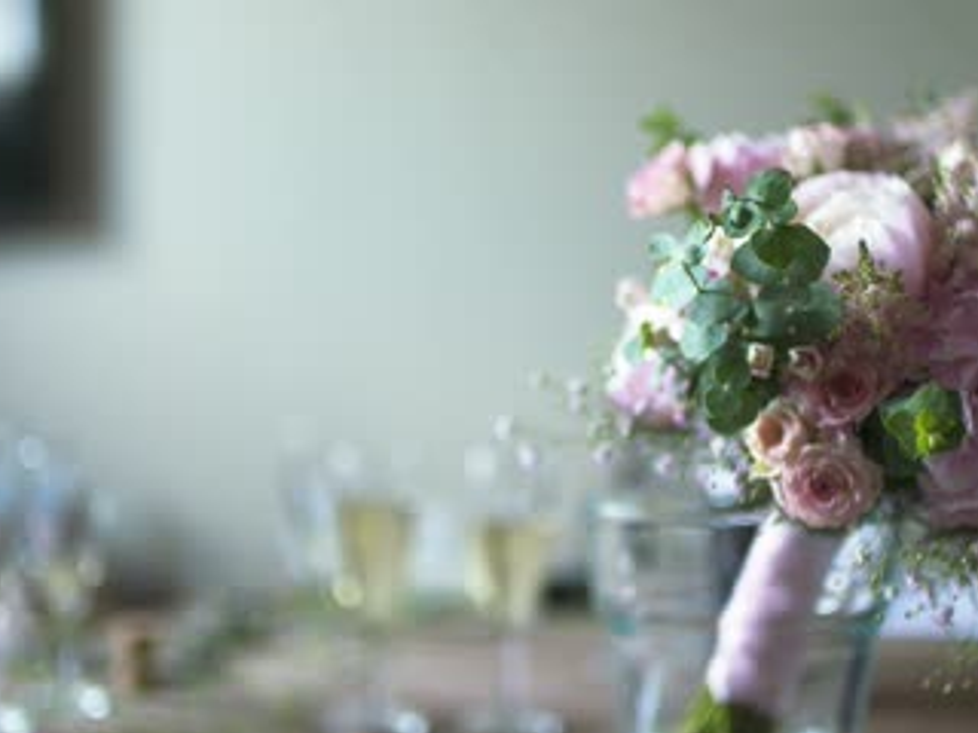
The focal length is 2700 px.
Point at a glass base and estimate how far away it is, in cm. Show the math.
Pixel: (377, 722)
Edges: (322, 719), (429, 725)
Apparent span = sqrt((429 - 322)^2 + (725 - 719)^2) = 107 px
Real span: about 6.7 cm
Distance from the camera = focal length * real span / apparent span = 2700 * 6.7 / 107 = 169.1 cm
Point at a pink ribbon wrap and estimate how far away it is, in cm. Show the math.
Pixel: (771, 618)
Edges: (741, 703), (799, 526)
Apparent span = sqrt((799 - 741)^2 + (703 - 526)^2) = 186 px
Real span: about 9.0 cm
Distance from the camera = focal length * real span / apparent span = 2700 * 9.0 / 186 = 130.6 cm
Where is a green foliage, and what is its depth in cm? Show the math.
Pixel: (750, 300)
Edges: (713, 429), (786, 175)
Apparent span = sqrt((786 - 713)^2 + (429 - 175)^2) = 264 px
Real span: about 11.6 cm
Distance from the camera = focal length * real span / apparent span = 2700 * 11.6 / 264 = 118.6 cm
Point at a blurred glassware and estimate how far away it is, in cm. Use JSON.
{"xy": [511, 575], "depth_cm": 172.4}
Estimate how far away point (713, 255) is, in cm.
119.8
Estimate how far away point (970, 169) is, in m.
1.225
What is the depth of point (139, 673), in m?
1.796
